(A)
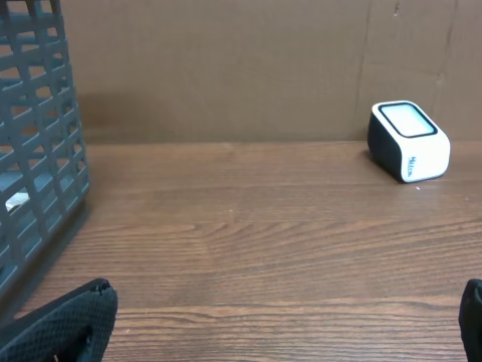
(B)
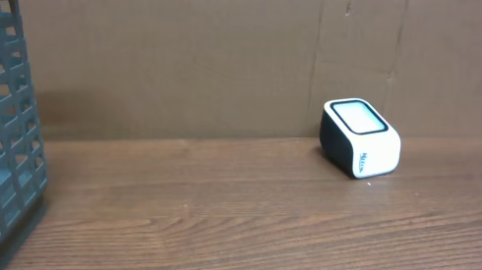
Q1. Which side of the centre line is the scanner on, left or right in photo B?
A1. Right.

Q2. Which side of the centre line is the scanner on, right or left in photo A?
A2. Right.

